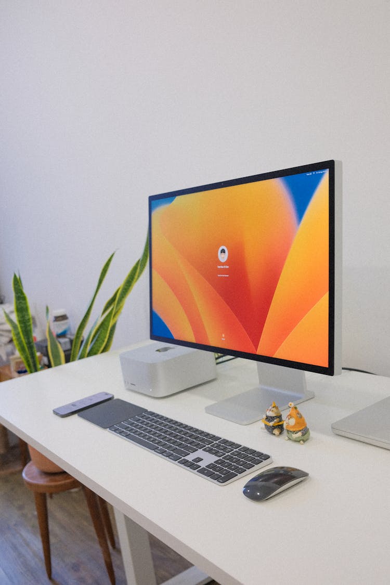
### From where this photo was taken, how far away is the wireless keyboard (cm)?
153 cm

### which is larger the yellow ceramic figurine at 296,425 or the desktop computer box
the desktop computer box

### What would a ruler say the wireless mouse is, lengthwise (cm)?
11 cm

